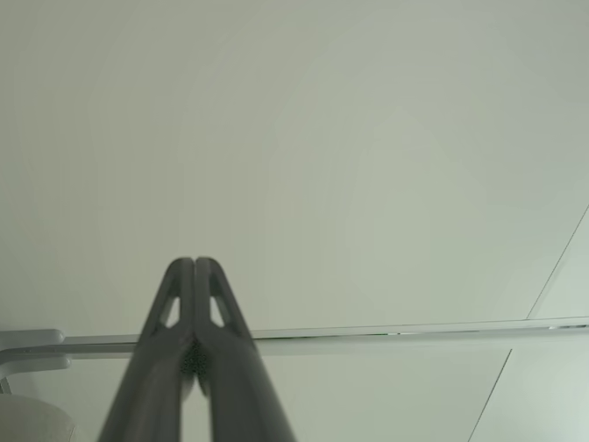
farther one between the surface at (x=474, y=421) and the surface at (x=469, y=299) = The surface at (x=474, y=421)
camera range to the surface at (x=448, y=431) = 117 cm
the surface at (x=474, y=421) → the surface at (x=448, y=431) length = 7 cm
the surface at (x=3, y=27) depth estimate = 52 cm
